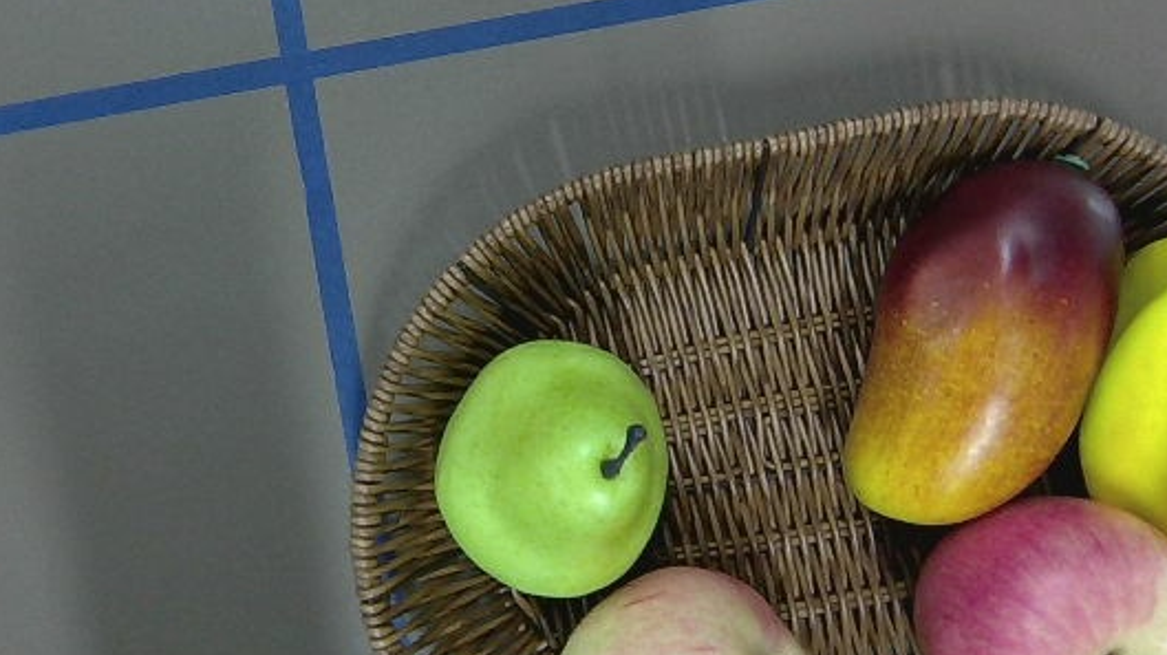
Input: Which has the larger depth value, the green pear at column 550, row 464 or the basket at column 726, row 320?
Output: The basket
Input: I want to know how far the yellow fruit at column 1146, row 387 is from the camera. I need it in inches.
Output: Around 11.6 inches
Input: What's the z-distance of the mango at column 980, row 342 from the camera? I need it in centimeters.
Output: Around 29.8 centimeters
